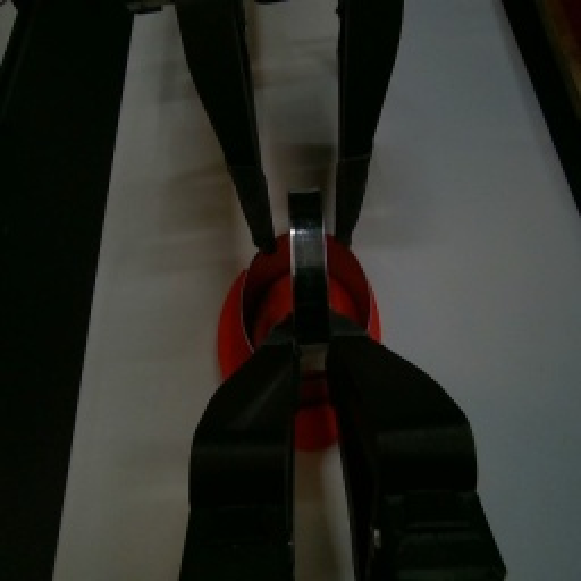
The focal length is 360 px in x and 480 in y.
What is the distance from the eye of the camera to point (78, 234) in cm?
21.6

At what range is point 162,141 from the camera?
0.783 feet

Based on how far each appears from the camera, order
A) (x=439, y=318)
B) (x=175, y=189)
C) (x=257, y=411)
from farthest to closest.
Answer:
(x=175, y=189) → (x=439, y=318) → (x=257, y=411)

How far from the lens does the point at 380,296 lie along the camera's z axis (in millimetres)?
189

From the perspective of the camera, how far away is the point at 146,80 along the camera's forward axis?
26.0 cm

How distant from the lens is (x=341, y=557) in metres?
0.150

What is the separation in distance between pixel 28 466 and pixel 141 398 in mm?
57

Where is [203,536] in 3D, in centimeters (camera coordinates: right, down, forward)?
(-1.6, 3.5, 6.7)

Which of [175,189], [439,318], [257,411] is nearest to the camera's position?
[257,411]

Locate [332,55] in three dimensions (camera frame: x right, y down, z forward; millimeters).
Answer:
(32, -127, 253)

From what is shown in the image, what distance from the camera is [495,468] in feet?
0.515

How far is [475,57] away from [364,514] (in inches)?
9.59

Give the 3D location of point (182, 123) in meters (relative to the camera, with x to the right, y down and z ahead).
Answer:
(-0.072, -0.086, 0.243)

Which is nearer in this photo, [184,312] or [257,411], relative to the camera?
[257,411]

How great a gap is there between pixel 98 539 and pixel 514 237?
23.9cm

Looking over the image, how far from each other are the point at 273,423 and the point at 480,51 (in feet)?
0.852

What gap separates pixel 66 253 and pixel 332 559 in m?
0.193

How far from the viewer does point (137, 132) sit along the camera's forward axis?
24.3 cm

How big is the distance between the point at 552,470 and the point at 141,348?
7.92 inches

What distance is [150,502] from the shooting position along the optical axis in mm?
163

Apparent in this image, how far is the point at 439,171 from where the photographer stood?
0.698 ft

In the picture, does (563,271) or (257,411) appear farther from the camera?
(563,271)
